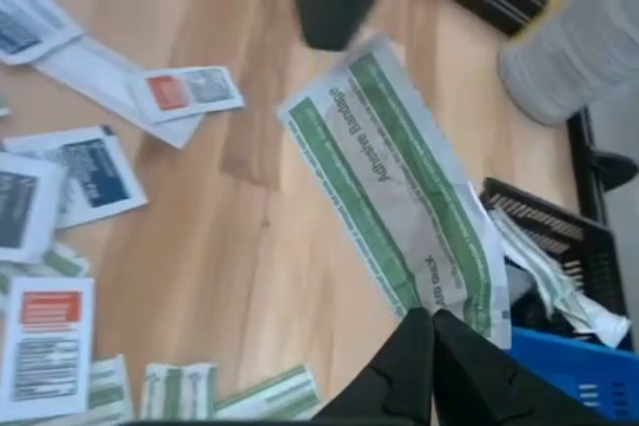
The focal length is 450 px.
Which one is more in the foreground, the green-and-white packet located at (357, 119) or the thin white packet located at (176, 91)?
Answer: green-and-white packet
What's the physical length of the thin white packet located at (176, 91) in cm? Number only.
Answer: 6.1
